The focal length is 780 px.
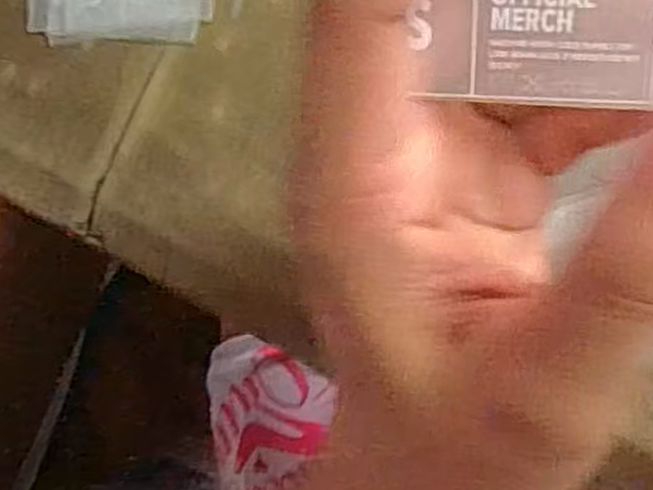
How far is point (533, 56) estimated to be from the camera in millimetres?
138

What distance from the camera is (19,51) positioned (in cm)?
30.6

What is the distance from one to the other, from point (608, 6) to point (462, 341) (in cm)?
6.6

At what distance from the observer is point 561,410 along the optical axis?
0.399ft

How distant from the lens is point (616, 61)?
0.135 meters

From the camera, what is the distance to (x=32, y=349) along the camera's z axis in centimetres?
100.7

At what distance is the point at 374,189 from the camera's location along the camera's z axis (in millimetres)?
129

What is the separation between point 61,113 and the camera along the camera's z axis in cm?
30.1

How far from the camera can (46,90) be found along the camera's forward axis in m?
0.304

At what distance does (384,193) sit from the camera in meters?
0.129

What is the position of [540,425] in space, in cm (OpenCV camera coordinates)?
(3.5, 2.9, 12.4)

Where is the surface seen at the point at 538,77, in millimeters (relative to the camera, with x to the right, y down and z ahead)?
(40, -32, 139)

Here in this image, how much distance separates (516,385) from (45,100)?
0.235 m

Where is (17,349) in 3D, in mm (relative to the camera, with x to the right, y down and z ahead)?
(-338, 113, 982)
